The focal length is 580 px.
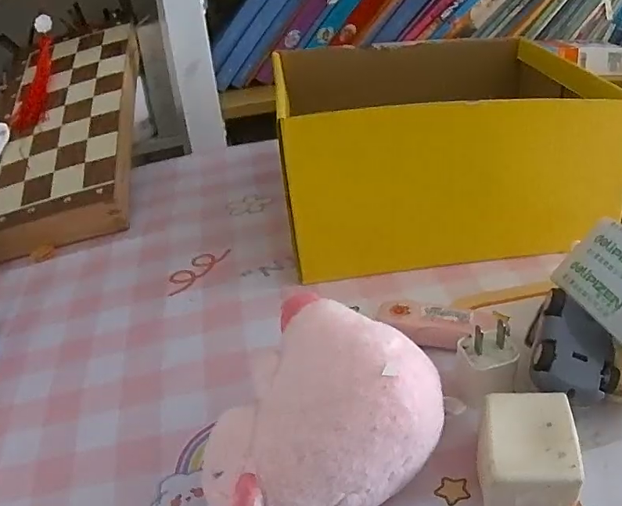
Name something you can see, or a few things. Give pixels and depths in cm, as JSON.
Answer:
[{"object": "open yellow box", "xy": [457, 187], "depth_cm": 36.3}, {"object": "white plug", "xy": [488, 363], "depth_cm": 27.2}, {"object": "chessboard", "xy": [66, 136], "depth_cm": 51.7}, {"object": "white block", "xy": [527, 457], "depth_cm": 21.9}, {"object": "grey toy car", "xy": [574, 356], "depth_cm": 25.5}, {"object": "pink plush toy", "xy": [328, 418], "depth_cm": 20.9}]

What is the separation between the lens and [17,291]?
44.8 cm

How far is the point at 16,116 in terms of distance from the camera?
0.54m

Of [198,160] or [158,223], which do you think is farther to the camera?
[198,160]

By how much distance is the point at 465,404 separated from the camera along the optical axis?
0.937ft

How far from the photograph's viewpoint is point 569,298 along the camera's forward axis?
265mm

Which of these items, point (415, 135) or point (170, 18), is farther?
point (170, 18)

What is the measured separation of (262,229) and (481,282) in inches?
7.17

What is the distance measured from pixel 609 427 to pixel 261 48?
0.58 m

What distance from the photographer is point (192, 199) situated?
1.763ft

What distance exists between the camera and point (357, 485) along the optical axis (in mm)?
206

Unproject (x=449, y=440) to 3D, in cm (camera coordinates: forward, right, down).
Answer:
(26.7, 6.7, 9.0)

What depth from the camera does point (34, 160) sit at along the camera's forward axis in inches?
19.84

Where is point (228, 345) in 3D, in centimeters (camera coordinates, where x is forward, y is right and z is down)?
(34.9, -5.0, 5.5)

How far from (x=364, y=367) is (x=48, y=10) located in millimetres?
829

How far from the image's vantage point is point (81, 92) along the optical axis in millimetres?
551

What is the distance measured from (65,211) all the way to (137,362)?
0.618ft

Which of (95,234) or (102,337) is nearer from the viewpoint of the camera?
(102,337)
